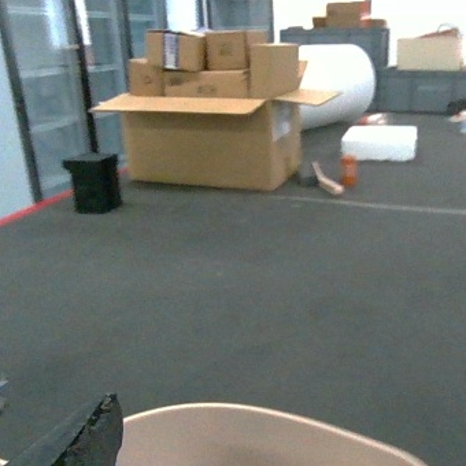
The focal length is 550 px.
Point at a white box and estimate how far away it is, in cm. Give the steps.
Position in the image: (368, 143)
Edge pixels: (341, 141), (415, 144)
Apparent size = √((415 − 341)² + (144 − 141)²) = 74 px
Physical size ≈ 25.0 cm
Distance = focal length × physical size ÷ apparent size = 550 × 25.0 ÷ 74 = 185.8 cm
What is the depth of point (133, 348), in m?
0.772
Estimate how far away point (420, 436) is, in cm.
60.6
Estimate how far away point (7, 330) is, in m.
0.814
